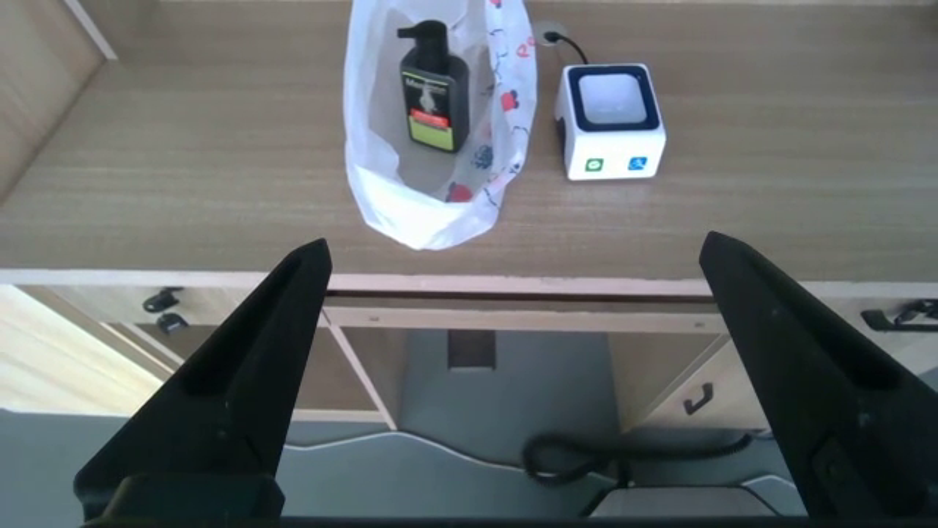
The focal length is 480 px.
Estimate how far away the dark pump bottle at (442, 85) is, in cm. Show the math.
Physical size ≈ 6.5 cm
Endpoints: (403, 89), (467, 84)
Apparent size = √((467 - 403)² + (89 - 84)²) = 64 px
Distance from the camera = focal length · physical size / apparent size = 480 · 6.5 / 64 = 48.8 cm
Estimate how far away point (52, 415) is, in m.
1.139
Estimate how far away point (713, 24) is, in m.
0.669
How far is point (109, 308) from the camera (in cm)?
54.4
